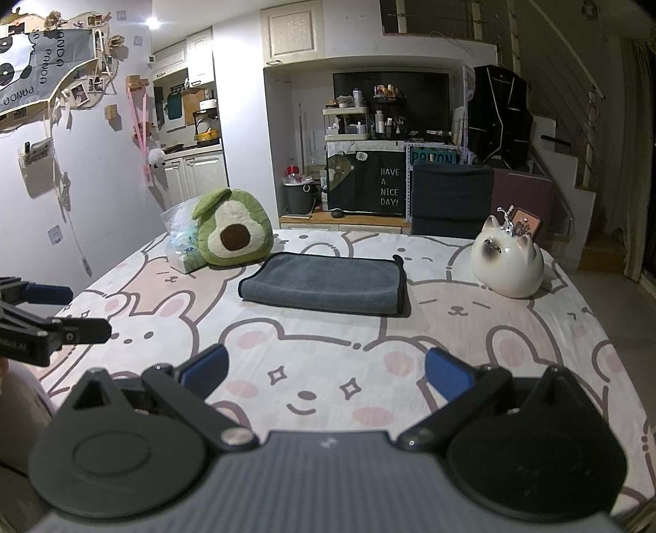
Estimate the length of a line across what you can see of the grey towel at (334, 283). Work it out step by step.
True span ≈ 30.4 cm
Opposite edges: (241, 281), (405, 285)
Span in the image = sqrt((405 - 241)^2 + (285 - 281)^2) = 164 px
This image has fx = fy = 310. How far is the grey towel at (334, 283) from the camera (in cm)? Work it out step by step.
Distance = focal length * true span / span in the image = 310 * 30.4 / 164 = 57.5 cm
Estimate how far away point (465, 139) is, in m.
1.807
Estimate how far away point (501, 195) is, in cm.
166.7
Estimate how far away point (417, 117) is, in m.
2.160
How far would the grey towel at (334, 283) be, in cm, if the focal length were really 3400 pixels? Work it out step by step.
Distance = focal length * true span / span in the image = 3400 * 30.4 / 164 = 630.2 cm
